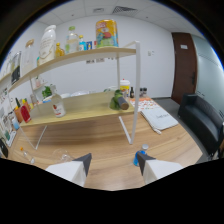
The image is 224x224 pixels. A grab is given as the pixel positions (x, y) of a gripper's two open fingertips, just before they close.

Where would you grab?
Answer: [[136, 150], [149, 152]]

